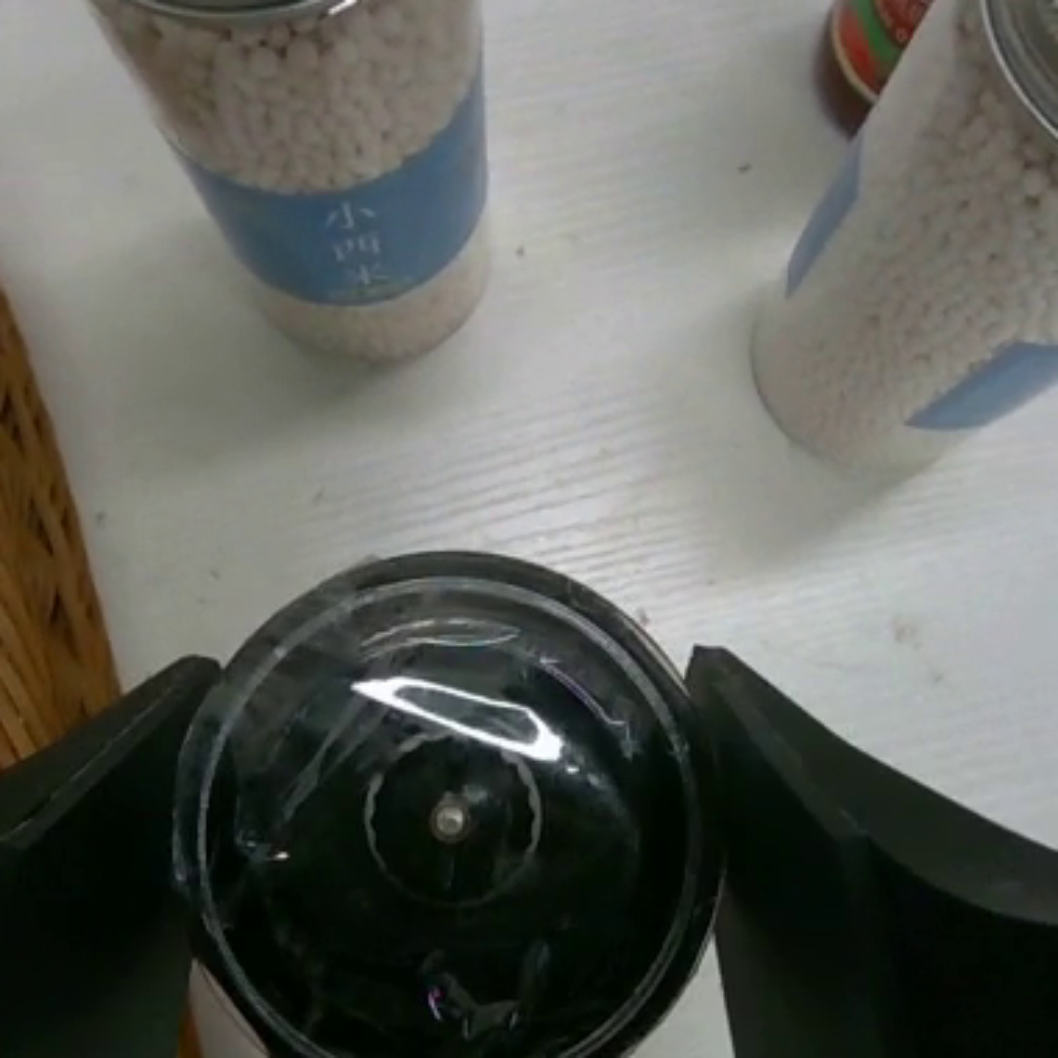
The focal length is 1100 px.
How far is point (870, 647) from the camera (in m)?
0.257
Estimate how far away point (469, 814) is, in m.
0.112
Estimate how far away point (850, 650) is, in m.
0.257
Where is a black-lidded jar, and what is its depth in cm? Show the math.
Location: (449, 864)
Edges: (182, 891), (701, 785)
Size in pixels = sqrt((701 - 182)^2 + (891 - 785)^2) = 530 px
Real size: about 5.5 cm
Depth = focal length * real size / size in pixels = 1100 * 5.5 / 530 = 11.4 cm
